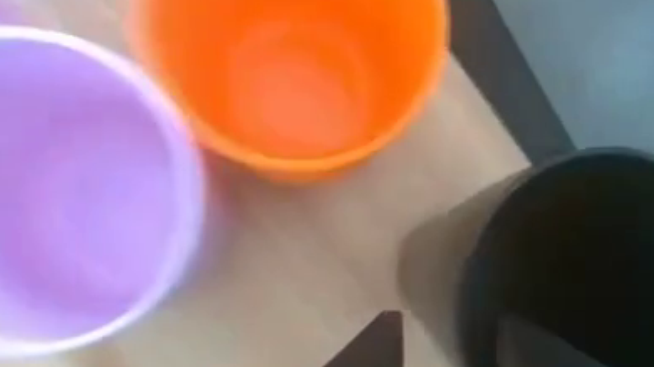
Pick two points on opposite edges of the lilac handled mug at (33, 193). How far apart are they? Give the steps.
Physical size ~ 8.3 cm
Edges: (33, 29), (33, 354)
Apparent size = 354 - 29 = 325 px
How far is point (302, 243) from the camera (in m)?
0.226
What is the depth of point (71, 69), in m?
0.155
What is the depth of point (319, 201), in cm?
22.6
